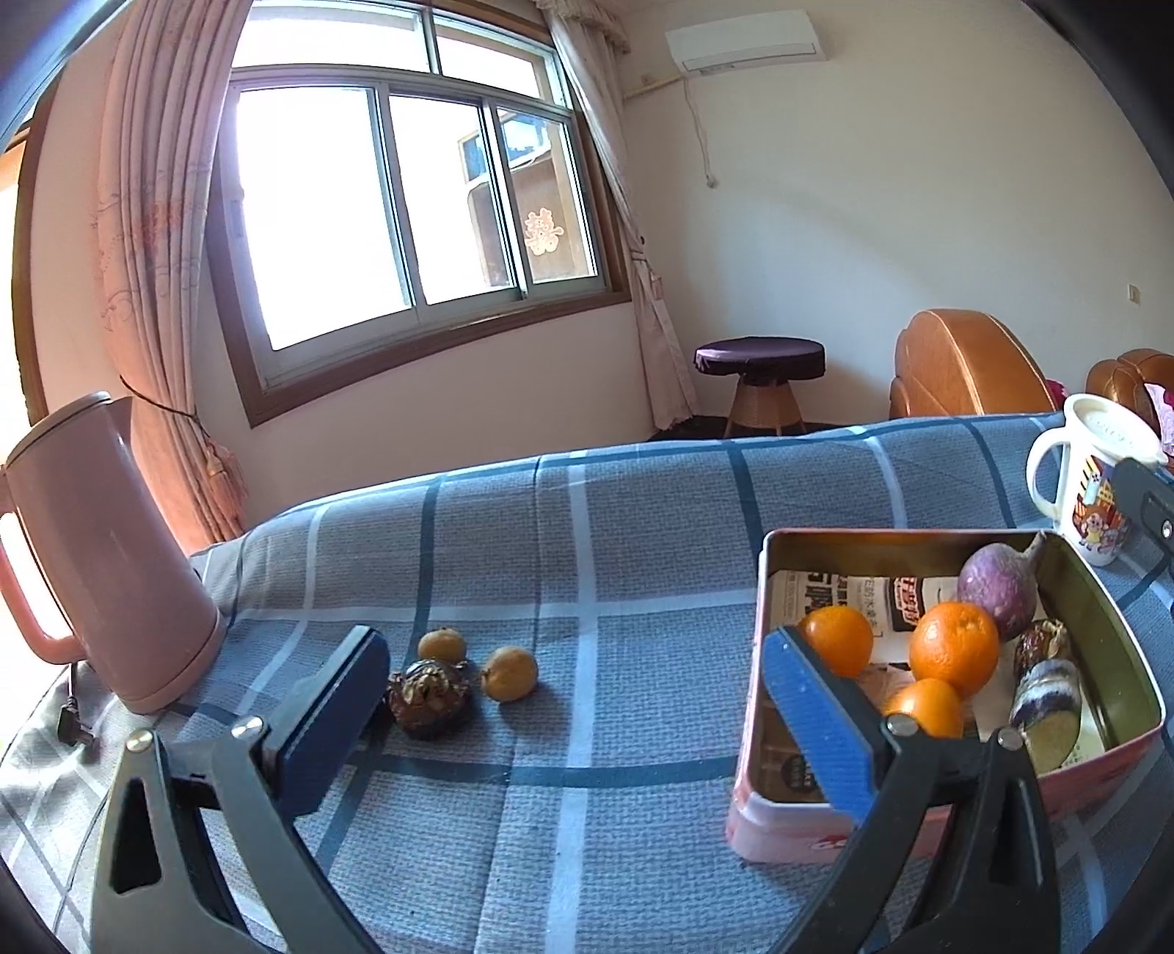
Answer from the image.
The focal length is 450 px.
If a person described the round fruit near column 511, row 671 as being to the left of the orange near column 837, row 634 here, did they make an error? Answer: no
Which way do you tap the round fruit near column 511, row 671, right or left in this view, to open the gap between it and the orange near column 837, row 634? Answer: left
